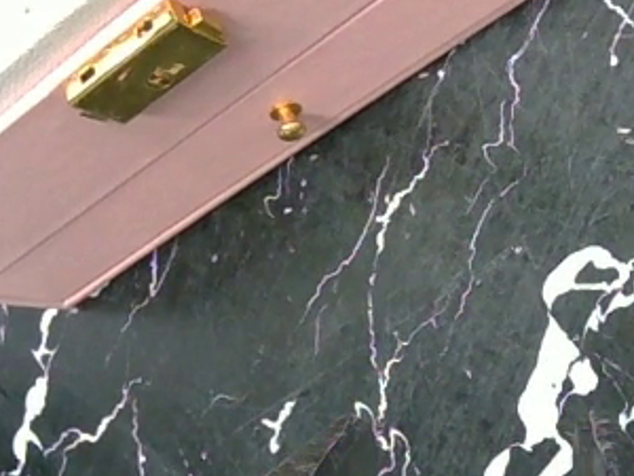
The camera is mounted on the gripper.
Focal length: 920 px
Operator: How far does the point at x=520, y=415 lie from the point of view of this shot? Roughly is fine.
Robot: 9 inches
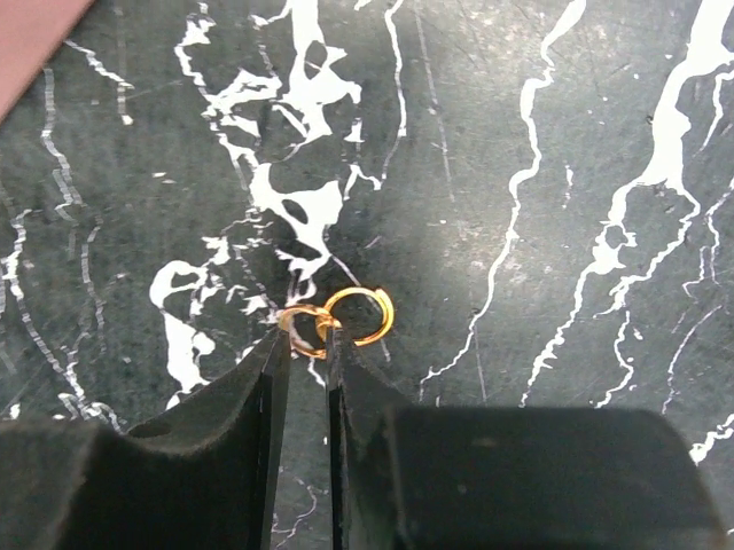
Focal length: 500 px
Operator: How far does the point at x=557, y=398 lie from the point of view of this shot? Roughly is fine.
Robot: 7 inches
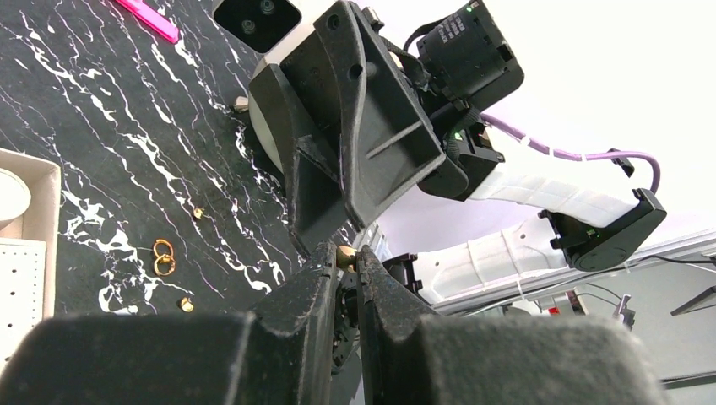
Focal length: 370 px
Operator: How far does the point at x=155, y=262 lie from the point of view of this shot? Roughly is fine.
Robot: 14 inches
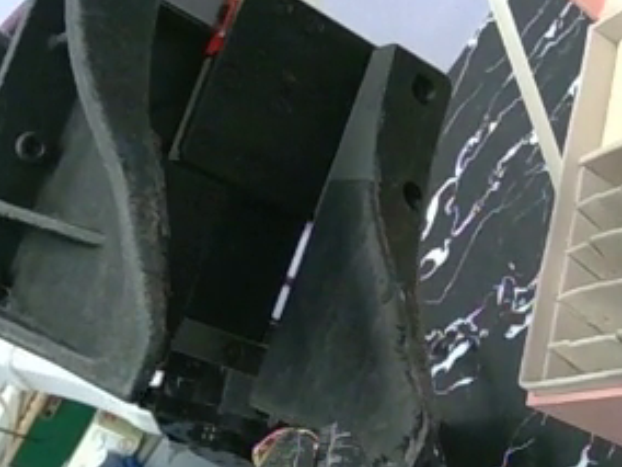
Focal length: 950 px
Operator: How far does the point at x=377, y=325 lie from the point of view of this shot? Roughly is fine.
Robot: 8 inches
